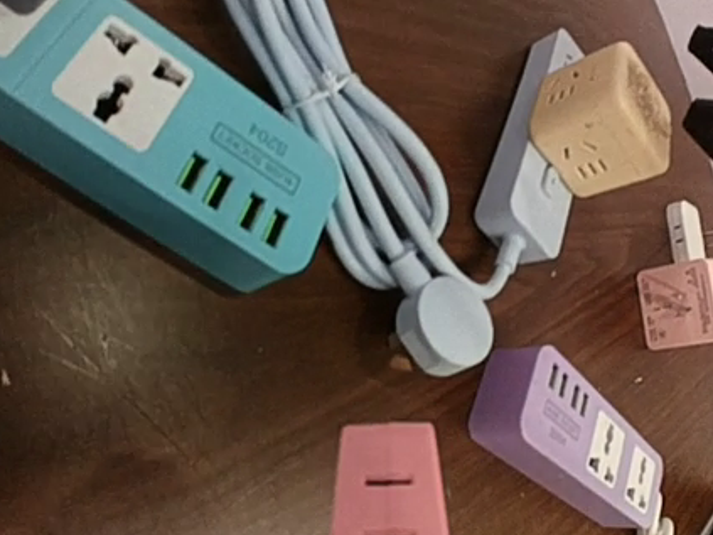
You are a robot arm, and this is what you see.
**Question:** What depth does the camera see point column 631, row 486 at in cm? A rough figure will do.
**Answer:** 28

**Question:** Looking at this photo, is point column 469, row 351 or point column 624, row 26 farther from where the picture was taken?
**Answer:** point column 624, row 26

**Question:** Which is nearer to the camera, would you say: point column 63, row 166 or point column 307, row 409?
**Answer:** point column 63, row 166

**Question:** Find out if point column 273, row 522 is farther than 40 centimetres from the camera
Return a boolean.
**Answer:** False

